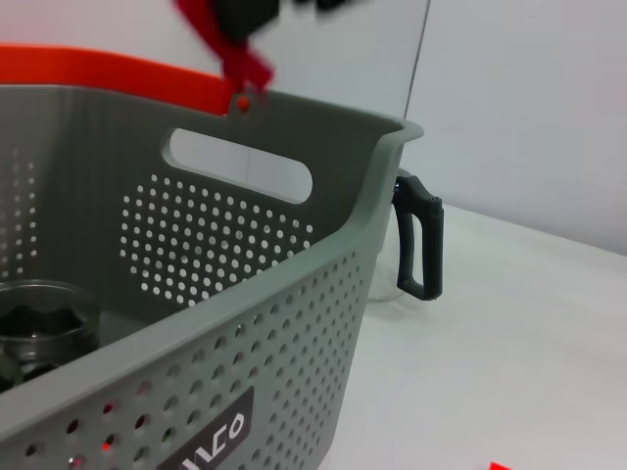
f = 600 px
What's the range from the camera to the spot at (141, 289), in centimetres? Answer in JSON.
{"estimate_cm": 43.4}

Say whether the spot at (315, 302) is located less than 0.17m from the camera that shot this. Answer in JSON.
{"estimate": false}

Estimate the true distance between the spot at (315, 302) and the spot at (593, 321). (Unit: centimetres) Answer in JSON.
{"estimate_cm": 44.1}

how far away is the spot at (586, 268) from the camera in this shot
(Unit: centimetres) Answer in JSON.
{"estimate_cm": 72.4}

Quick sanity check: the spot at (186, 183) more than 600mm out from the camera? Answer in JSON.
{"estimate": false}

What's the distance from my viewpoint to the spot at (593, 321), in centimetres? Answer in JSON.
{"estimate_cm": 58.1}

